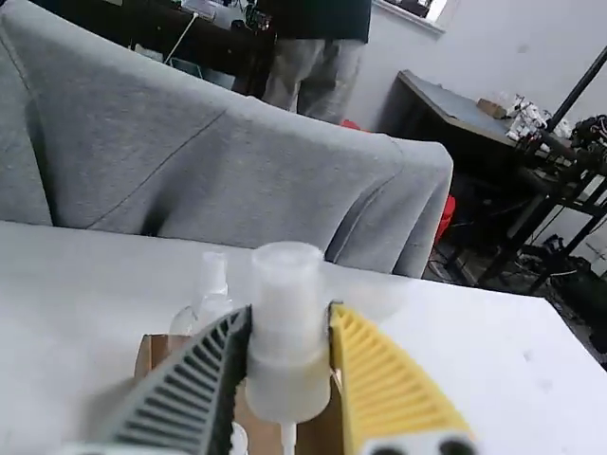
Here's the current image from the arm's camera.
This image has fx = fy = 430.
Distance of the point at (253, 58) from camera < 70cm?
no
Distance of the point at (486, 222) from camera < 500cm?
yes
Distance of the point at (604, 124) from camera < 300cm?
yes
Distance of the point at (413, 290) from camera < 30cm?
no
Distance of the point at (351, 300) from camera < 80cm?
yes
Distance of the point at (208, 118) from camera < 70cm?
yes
